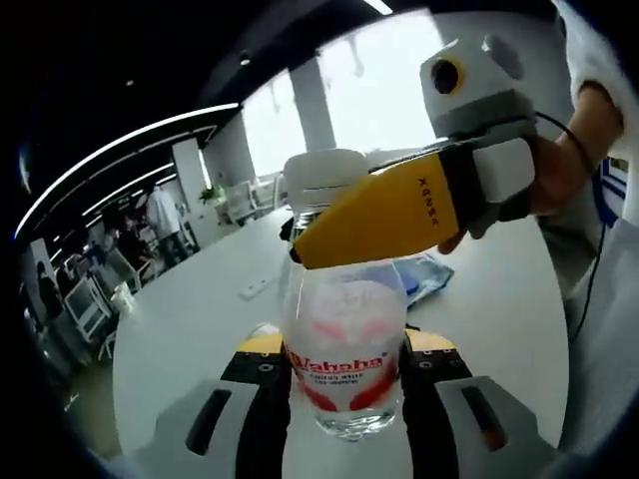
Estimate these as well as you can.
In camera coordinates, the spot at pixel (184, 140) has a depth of 376.3 cm.
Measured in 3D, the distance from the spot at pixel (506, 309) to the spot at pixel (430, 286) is 13.6 cm.
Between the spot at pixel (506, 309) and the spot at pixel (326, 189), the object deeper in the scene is the spot at pixel (506, 309).
